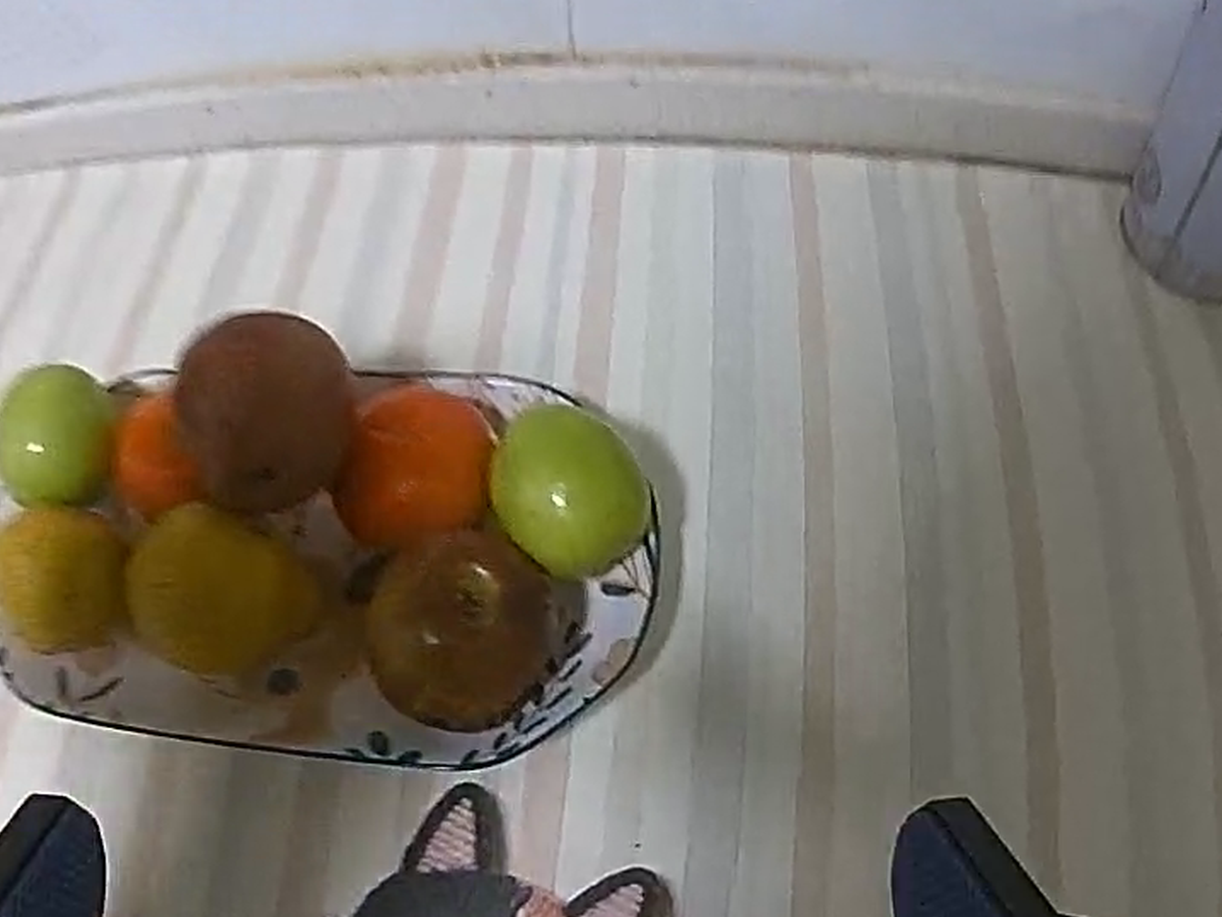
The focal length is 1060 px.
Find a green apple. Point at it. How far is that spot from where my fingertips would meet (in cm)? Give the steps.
Where the fingertips would meet: at (502, 810), depth: about 12.9 cm
Green apple: at (571, 493), depth: about 35.0 cm
Forward = object depth - fingertip depth = 35.0 - 12.9 = 22.1 cm
Right of the fingertips: about 2.5 cm
Down from the fingertips: about -4.5 cm
Total distance = sqrt(forward^2 + right^2 + down^2) = sqrt(22.1^2 + 2.5^2 + (-4.5)^2) = 22.7 cm
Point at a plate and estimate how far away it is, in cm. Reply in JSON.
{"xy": [316, 701], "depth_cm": 38.0}
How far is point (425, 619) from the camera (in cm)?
33.1
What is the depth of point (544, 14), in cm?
46.6
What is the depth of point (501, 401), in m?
0.42
